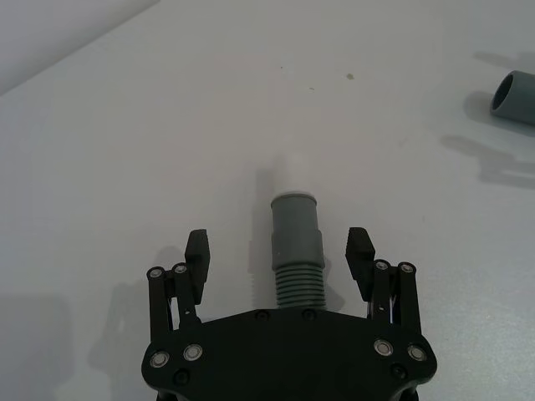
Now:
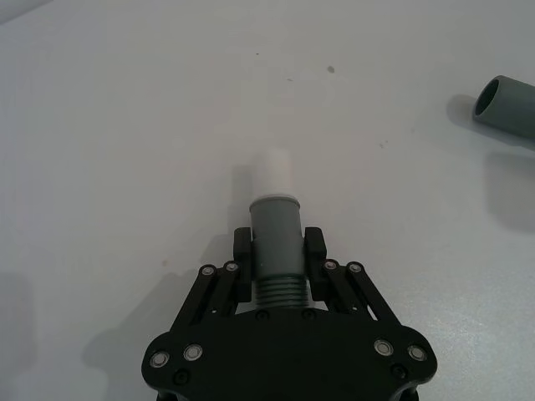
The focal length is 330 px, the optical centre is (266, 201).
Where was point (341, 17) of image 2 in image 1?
[357, 29]
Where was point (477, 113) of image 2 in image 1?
[494, 107]
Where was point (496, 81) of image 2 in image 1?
[511, 76]
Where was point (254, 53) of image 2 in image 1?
[279, 68]
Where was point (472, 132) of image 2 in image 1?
[490, 126]
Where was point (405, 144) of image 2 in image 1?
[423, 141]
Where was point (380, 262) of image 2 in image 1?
[403, 249]
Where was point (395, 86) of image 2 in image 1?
[412, 88]
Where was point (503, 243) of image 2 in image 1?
[526, 230]
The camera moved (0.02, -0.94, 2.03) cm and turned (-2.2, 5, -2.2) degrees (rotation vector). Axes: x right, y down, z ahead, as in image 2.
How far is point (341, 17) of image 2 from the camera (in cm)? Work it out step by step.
Same point in image 1: (357, 29)
Lens distortion: small
With the camera's turn undone = (357, 29) rotated by (2.2, -5, 2.2) degrees = (335, 19)
Disparity in x = 335 - 341 = -6 px, too small to triangulate
Estimated depth ~ 23.8 cm
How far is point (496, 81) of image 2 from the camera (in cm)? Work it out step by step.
Same point in image 1: (511, 76)
Lens distortion: small
With the camera's turn undone = (511, 76) rotated by (2.2, -5, 2.2) degrees = (477, 78)
Disparity in x = 477 - 496 = -19 px
Pixels from centre = 477 - 266 = 211 px
Depth = (focal length * move right - pixels from centre * move ahead) / disparity = (330 * 0.02 - 211 * 2.03) / (-19) = (6.6 - 428.33) / (-19) = -421.73 / (-19) = 22.2 cm
